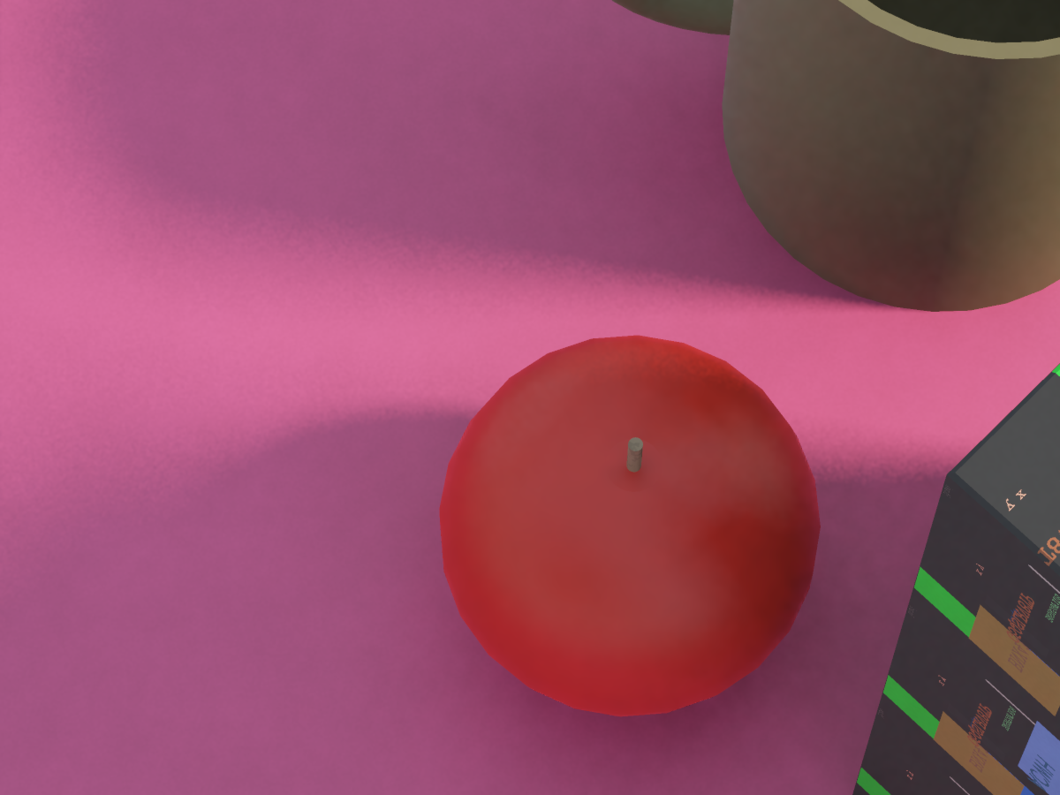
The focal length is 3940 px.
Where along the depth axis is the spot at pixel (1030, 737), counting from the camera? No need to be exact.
~61 cm.
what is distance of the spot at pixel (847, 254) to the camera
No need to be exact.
~74 cm.
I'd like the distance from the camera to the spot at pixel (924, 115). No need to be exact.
~68 cm.
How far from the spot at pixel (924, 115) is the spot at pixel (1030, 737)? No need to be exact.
~12 cm.
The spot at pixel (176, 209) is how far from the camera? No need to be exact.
~76 cm.
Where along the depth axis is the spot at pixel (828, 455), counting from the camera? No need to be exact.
~74 cm.
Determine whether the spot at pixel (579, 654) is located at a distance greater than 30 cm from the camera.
Yes.
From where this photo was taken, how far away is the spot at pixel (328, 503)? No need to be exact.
~74 cm.
